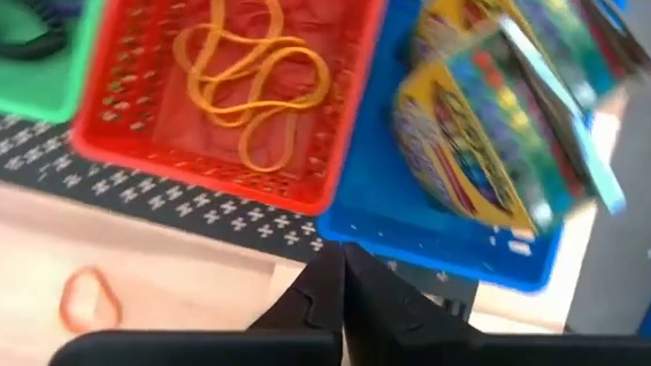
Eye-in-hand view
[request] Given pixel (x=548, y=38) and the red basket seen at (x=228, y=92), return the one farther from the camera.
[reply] Farther: the red basket seen at (x=228, y=92)
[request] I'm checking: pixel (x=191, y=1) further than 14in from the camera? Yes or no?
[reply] no
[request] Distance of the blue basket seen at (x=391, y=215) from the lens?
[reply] I'd say 9.1in.
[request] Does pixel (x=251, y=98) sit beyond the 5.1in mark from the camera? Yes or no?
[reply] yes
